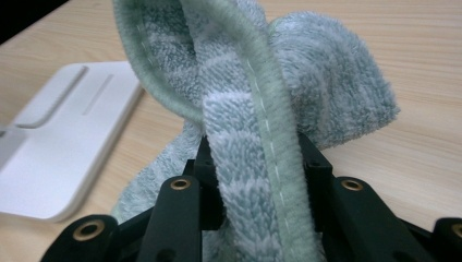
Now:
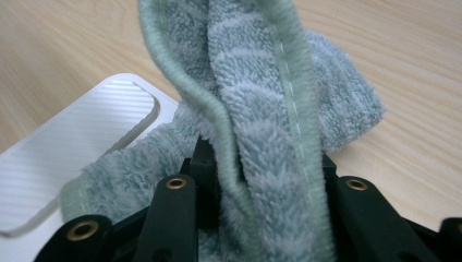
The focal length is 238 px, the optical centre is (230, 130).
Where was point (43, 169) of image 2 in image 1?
[50, 129]
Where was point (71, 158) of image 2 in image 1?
[64, 120]
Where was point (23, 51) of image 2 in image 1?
[31, 87]
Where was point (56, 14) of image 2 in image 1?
[46, 64]
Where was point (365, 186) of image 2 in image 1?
on the gripper
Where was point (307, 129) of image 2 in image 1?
moved
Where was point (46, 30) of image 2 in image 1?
[41, 73]
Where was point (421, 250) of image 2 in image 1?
on the gripper
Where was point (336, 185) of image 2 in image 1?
on the gripper
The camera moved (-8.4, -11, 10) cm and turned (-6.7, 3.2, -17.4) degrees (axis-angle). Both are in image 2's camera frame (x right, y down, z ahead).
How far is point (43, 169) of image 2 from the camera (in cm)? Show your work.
In image 1: (50, 129)
Lens distortion: small
Corrected for the turn = (50, 129) rotated by (6.7, -3.2, 17.4) degrees = (38, 41)
Disparity in y = 41 - 169 = -128 px
Pixels from centre = 41 - 130 = -89 px
Depth = (focal length * move down - pixels from centre * move ahead) / disparity = (238 * (-11) - (-89) * 10) / (-128) = (-2618 - (-890)) / (-128) = -1728 / (-128) = 13.5 cm
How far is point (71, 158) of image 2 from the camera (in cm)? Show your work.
In image 1: (64, 120)
Lens distortion: small
Corrected for the turn = (64, 120) rotated by (6.7, -3.2, 17.4) degrees = (55, 36)
Disparity in y = 36 - 158 = -122 px
Pixels from centre = 36 - 130 = -94 px
Depth = (focal length * move down - pixels from centre * move ahead) / disparity = (238 * (-11) - (-94) * 10) / (-122) = (-2618 - (-940)) / (-122) = -1678 / (-122) = 13.8 cm
